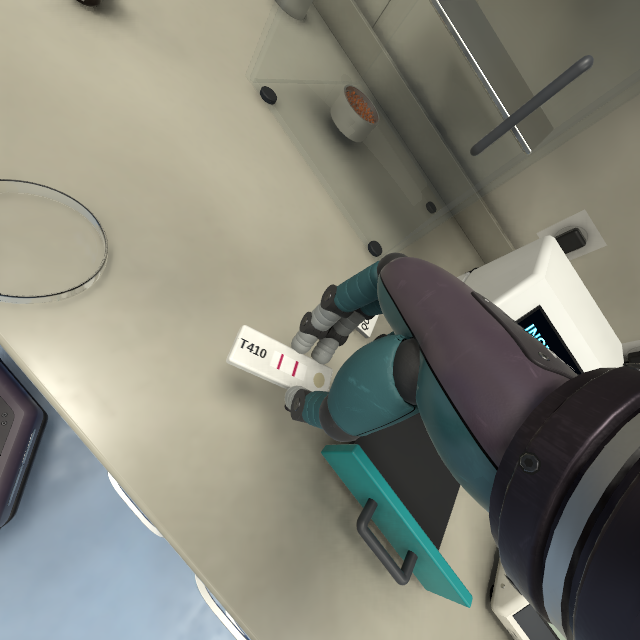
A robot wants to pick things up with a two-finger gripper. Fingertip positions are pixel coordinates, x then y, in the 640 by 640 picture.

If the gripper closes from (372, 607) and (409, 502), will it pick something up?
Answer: Yes

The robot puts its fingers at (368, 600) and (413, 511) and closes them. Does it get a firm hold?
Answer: Yes

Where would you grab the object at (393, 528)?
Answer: [[357, 580], [399, 495]]

